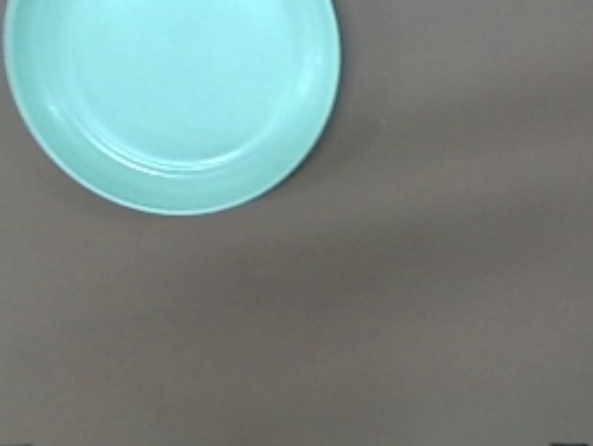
- the green plate near x=168, y=48 z-depth: 52.8 cm.
- the green plate near x=168, y=48 / the point at x=296, y=404 distance: 25.5 cm.
- depth to the point at x=533, y=290: 57.3 cm.
- measured depth of the point at x=173, y=131: 54.3 cm.
- the point at x=511, y=101 z-depth: 53.3 cm.
- the point at x=177, y=223 → the point at x=399, y=155 length: 14.9 cm.
